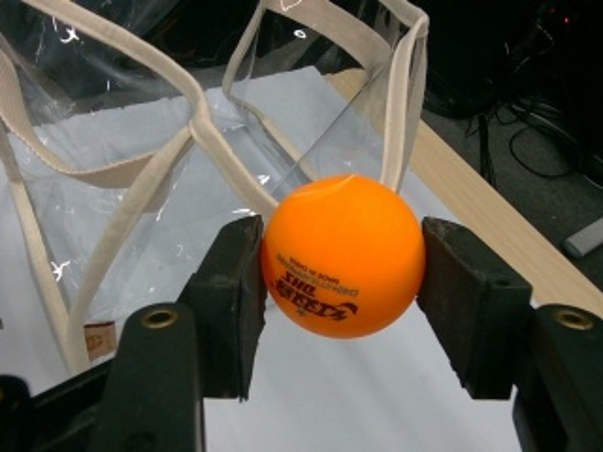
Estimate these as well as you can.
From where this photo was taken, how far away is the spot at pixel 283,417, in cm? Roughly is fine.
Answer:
28 cm, roughly.
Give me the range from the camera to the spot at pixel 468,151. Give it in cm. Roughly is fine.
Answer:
Maybe 146 cm.
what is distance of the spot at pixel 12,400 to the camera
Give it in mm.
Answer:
Estimated at 54 mm.
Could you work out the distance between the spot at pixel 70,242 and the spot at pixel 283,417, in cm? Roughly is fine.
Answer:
Around 22 cm, point to point.
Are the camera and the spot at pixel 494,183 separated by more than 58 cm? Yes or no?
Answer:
Yes.
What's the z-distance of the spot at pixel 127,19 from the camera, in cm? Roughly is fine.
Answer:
I'd say 30 cm.
